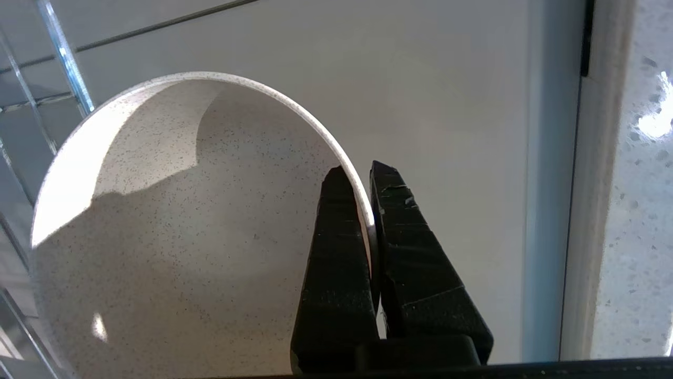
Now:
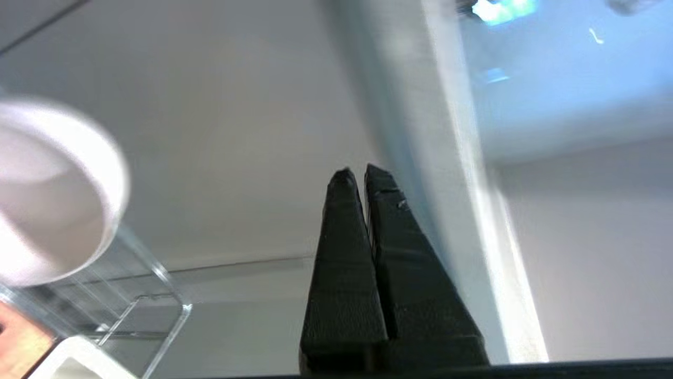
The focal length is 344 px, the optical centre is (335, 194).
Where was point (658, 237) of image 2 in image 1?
out of view
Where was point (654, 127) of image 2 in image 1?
out of view
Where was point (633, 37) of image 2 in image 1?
out of view
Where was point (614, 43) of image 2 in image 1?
out of view
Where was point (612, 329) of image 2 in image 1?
out of view
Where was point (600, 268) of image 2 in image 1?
out of view
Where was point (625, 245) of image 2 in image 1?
out of view
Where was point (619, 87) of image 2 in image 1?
out of view
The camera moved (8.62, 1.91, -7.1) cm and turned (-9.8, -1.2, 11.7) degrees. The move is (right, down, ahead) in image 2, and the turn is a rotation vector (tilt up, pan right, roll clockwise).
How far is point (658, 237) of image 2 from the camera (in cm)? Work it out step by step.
Match in image 1: out of view, so can't triangulate
Estimated depth ≈ 58.0 cm
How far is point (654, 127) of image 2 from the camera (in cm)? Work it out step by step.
Match in image 1: out of view, so can't triangulate
Estimated depth ≈ 77.8 cm
